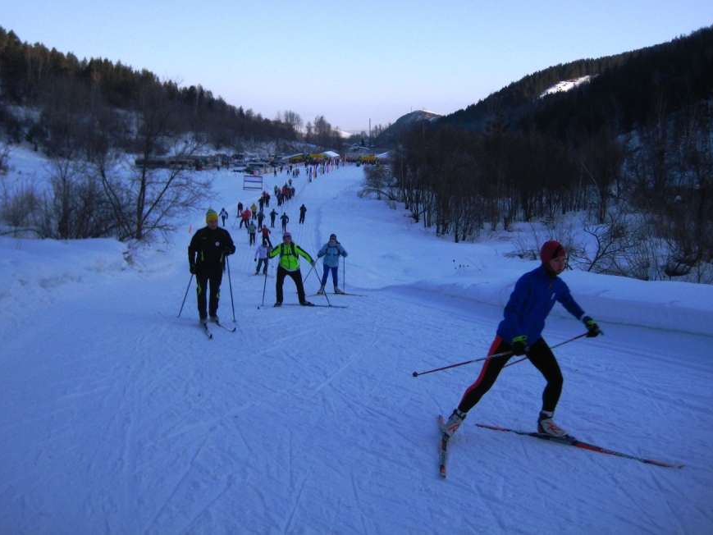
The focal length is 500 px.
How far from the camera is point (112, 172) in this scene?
74.8ft

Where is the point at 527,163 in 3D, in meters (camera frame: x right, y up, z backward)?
(14.99, 9.08, -43.39)

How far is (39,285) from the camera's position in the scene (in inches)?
426

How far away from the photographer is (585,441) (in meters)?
4.70

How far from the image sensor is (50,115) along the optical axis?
44.4 metres

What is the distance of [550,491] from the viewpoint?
3887 mm

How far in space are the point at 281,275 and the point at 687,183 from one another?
19833 millimetres

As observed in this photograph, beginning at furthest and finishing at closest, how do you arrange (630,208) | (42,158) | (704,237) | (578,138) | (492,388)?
(578,138)
(42,158)
(630,208)
(704,237)
(492,388)

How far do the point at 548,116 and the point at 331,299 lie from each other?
75911 mm

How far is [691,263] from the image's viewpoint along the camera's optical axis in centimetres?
1525

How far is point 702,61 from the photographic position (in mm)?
58489

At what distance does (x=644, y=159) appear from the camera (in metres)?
40.6

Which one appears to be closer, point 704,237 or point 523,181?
point 704,237

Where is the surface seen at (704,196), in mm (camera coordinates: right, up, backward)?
(11955, 2442, -17105)

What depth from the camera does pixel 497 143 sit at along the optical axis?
45.7 metres

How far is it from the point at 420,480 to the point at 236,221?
3431 centimetres

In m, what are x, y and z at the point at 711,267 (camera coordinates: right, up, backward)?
(10.62, 0.01, -14.88)

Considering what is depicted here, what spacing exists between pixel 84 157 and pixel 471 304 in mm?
20692

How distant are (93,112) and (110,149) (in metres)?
19.2

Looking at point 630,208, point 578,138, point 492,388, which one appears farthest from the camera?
point 578,138

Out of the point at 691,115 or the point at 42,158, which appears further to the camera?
the point at 42,158

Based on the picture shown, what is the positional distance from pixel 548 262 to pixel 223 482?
329cm

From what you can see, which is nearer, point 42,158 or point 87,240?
point 87,240
